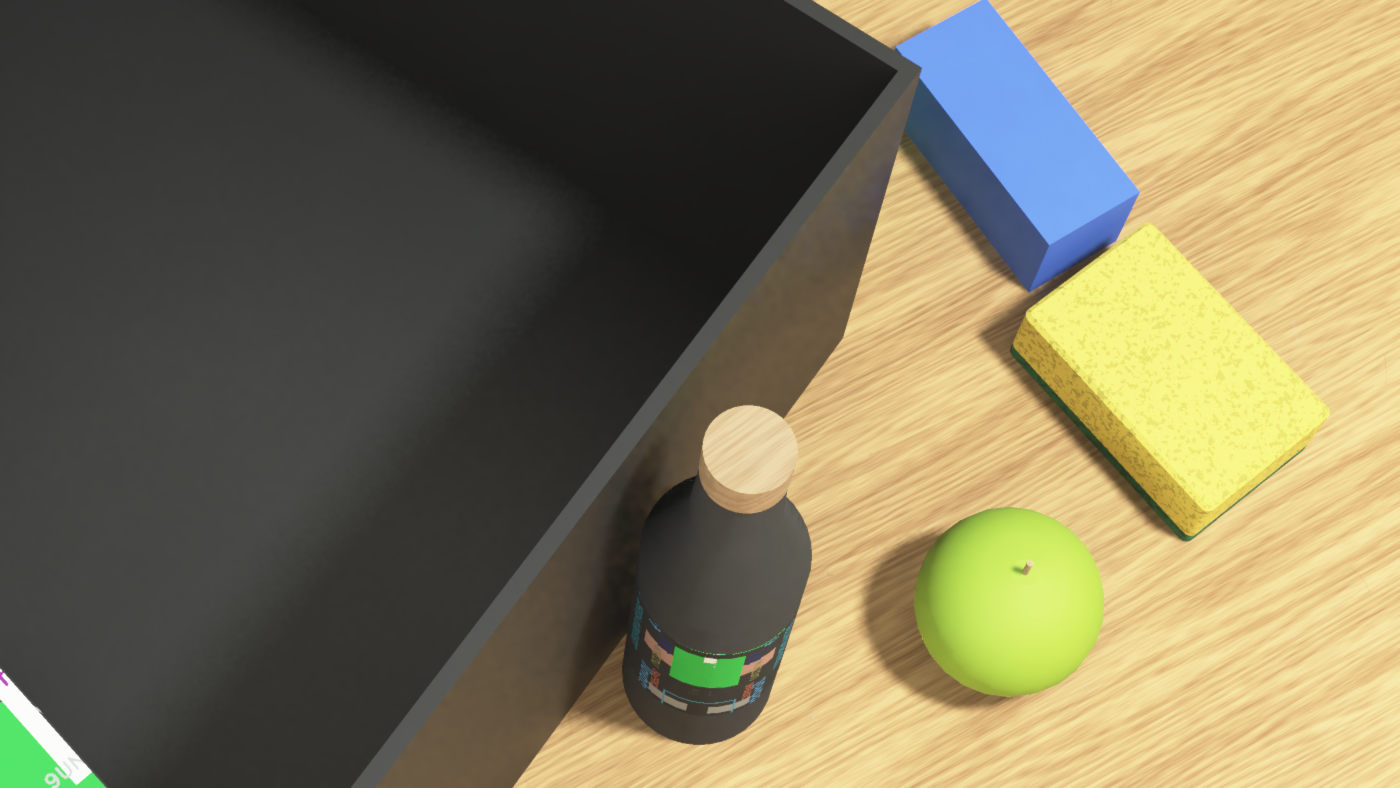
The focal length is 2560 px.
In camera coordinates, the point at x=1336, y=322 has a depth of 109.7 centimeters.
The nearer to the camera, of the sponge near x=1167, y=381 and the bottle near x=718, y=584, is the bottle.
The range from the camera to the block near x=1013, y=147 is 106.8 centimeters.
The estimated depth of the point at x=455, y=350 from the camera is 105.9 centimeters.
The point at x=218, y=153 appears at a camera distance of 108.8 centimeters.
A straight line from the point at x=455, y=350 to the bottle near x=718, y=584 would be 24.3 centimeters long.
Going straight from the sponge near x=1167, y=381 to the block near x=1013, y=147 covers 11.8 centimeters.
